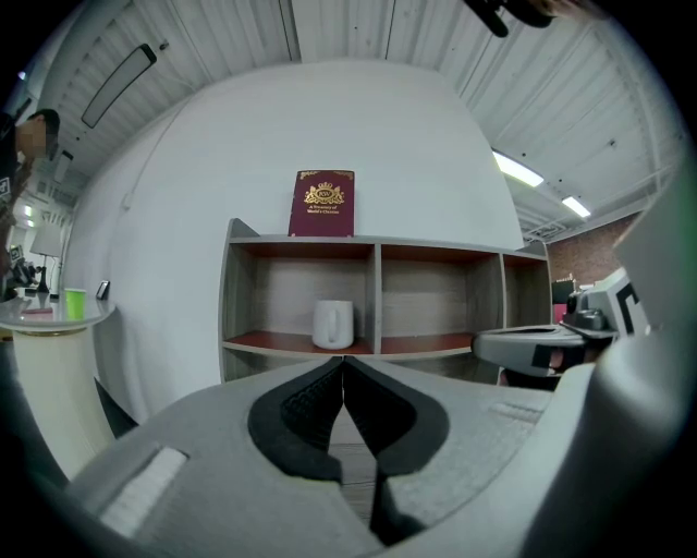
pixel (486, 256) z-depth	33.4 cm
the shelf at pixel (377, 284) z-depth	29.0 cm
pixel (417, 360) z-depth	39.3 cm
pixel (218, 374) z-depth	37.3 cm
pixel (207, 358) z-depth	38.0 cm
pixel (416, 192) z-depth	46.2 cm
